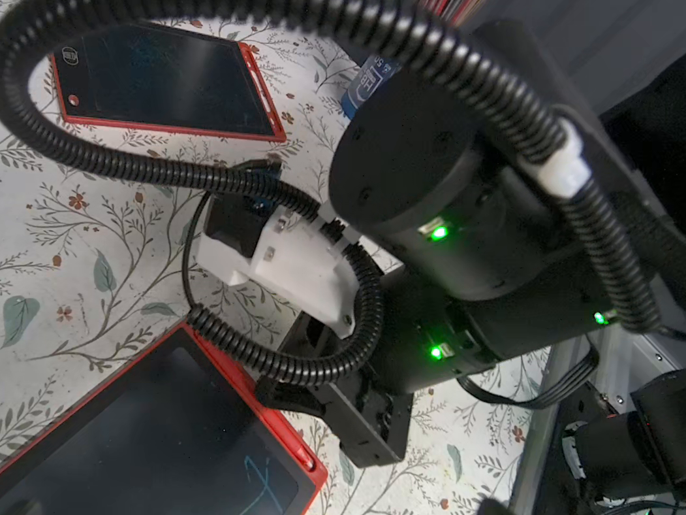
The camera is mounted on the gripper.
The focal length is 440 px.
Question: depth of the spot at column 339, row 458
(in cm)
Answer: approx. 32.1 centimetres

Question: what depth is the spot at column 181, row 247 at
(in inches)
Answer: approx. 12.9 inches

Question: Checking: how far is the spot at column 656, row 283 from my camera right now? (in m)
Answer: approx. 0.161 metres

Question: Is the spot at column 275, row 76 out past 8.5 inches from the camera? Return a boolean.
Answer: true

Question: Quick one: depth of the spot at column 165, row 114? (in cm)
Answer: approx. 38.7 centimetres

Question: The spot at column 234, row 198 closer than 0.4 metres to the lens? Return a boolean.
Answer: true

